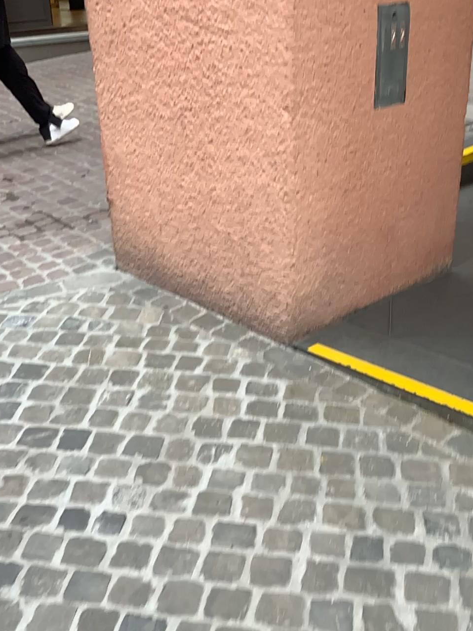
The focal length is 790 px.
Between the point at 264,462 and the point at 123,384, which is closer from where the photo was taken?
the point at 264,462

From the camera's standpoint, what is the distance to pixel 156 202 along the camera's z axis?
9.55ft

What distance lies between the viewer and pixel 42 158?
504cm

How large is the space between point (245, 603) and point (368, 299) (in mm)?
1388

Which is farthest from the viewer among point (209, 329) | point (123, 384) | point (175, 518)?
point (209, 329)

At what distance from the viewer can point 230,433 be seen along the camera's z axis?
2257 mm

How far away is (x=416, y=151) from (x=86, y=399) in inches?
56.0

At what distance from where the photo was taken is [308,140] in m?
2.43

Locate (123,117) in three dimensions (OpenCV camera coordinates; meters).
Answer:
(-0.41, -0.72, 2.92)

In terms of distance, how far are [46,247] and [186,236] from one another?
3.24 feet

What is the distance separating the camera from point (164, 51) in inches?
103

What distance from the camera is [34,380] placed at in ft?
8.34

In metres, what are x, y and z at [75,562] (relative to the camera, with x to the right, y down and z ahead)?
(-0.38, 0.58, 1.86)

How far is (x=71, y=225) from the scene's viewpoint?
3.79 m

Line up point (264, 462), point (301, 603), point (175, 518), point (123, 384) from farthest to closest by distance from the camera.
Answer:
point (123, 384) > point (264, 462) > point (175, 518) > point (301, 603)

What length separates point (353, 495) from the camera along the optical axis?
6.57 ft

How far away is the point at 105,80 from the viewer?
2906 mm

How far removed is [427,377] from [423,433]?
0.78 feet

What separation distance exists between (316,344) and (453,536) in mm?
933

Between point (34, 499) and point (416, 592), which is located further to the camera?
point (34, 499)

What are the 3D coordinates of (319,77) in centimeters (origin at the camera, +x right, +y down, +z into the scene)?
(25, -71, 237)

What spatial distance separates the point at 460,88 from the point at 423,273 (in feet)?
2.27
